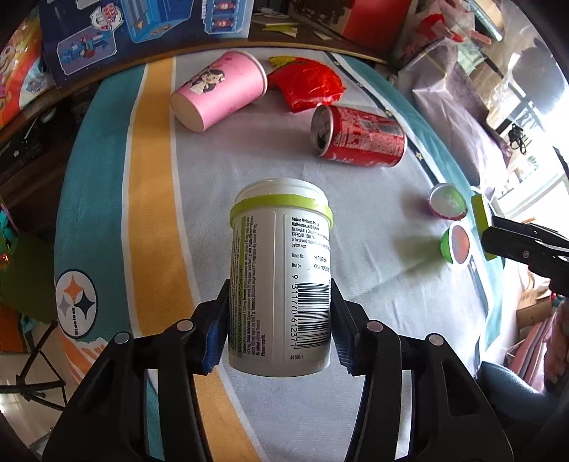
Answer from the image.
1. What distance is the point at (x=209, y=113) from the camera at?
Around 0.176 meters.
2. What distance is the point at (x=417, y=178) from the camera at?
Around 0.242 meters.
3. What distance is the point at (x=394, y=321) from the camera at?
Around 0.163 meters.
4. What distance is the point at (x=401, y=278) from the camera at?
Around 0.180 meters.
